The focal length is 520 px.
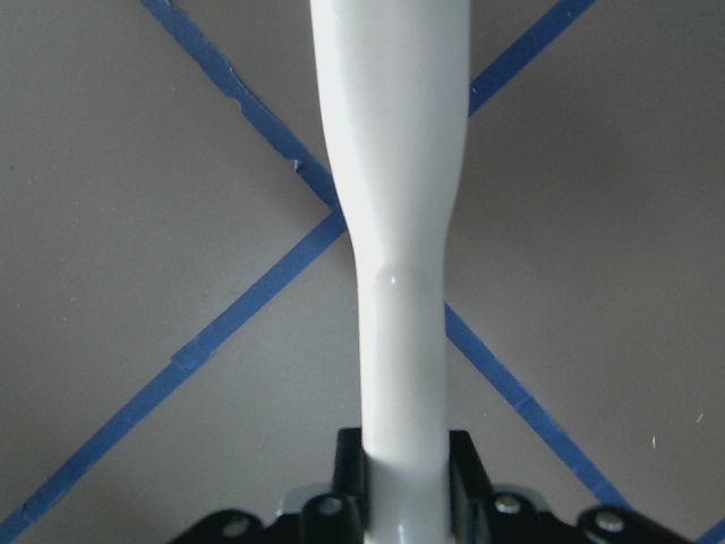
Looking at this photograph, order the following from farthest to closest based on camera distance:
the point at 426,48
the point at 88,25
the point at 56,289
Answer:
the point at 56,289
the point at 88,25
the point at 426,48

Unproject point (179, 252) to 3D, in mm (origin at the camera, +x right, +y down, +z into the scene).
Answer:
(-80, -7, 221)

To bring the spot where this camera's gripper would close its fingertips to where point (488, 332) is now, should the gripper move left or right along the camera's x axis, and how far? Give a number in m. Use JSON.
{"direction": "right", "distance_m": 0.043}

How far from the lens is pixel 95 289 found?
22.4 cm

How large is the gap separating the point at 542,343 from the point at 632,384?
0.159ft

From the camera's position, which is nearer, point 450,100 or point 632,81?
point 450,100

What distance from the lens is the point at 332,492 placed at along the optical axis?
118 mm

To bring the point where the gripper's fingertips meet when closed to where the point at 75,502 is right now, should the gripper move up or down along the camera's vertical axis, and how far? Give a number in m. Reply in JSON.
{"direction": "down", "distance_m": 0.050}

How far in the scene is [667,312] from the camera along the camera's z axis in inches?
9.27

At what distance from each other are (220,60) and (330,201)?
0.227 feet

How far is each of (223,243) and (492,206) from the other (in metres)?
0.115

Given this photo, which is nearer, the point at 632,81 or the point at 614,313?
the point at 632,81

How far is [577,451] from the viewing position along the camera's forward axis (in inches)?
9.74

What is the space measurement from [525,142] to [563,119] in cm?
1.8

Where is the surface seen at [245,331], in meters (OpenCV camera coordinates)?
(-0.054, 0.028, 0.230)

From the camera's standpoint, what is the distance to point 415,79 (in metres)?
0.117

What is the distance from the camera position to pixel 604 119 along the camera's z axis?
21.7 centimetres

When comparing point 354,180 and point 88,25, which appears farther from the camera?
point 88,25

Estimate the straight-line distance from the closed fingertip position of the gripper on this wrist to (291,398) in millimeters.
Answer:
90

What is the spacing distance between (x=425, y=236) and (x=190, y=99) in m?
0.131

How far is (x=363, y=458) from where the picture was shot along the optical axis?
13.8 cm

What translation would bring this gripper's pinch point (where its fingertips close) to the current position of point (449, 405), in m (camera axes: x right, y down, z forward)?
(0.026, 0.003, 0.081)

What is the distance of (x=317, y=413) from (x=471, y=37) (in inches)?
6.83

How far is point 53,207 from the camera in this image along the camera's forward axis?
0.707 ft

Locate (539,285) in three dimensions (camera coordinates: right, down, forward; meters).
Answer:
(0.075, 0.007, 0.230)

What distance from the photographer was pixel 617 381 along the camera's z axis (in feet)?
0.792

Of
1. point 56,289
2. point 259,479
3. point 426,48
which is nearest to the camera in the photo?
point 426,48
